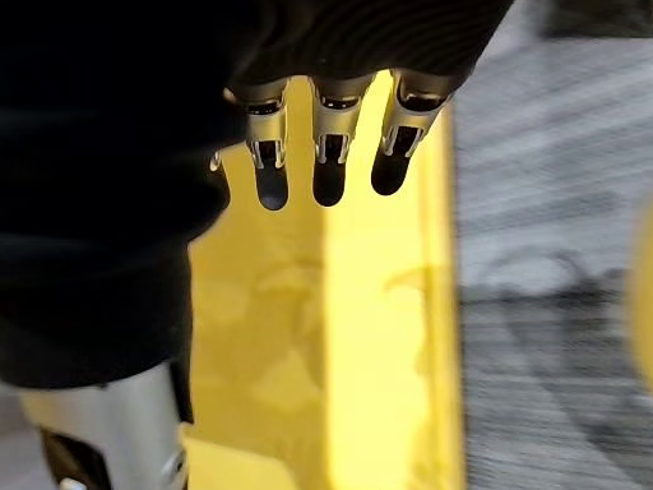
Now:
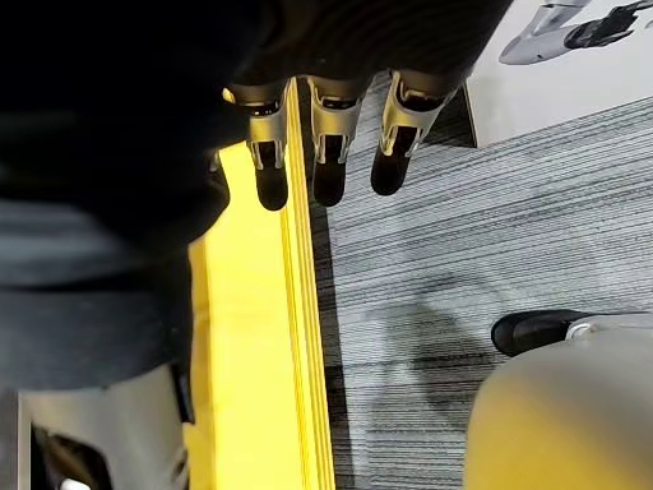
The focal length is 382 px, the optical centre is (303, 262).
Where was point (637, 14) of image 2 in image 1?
out of view
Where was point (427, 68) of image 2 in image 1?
on the gripper
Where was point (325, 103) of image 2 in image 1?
on the gripper
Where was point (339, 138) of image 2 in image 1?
on the gripper
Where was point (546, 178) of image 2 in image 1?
out of view
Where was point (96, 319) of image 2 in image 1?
on the gripper
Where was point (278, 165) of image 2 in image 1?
on the gripper
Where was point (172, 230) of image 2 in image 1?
on the gripper
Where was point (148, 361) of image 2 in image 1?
on the gripper
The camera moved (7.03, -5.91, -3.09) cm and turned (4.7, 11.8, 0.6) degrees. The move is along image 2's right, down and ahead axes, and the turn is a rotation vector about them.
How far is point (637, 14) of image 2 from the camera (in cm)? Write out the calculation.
In image 1: out of view, so can't triangulate
Estimated depth ≈ 32.3 cm
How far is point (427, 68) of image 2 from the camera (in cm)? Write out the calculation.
In image 1: it moves with the camera, so can't triangulate
Estimated depth ≈ 7.5 cm
